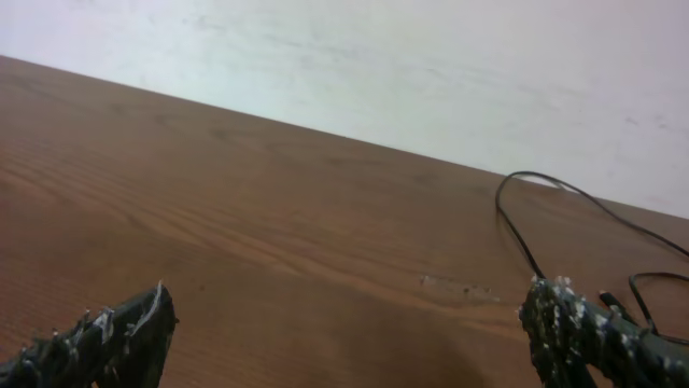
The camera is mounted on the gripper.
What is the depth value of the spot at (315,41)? Somewhere near 57.0 cm.
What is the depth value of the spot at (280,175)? Somewhere near 48.7 cm.
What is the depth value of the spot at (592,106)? Somewhere near 51.7 cm.
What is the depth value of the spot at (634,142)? Somewhere near 52.6 cm.
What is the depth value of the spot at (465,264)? Somewhere near 38.4 cm.
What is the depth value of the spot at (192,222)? Somewhere near 37.6 cm.
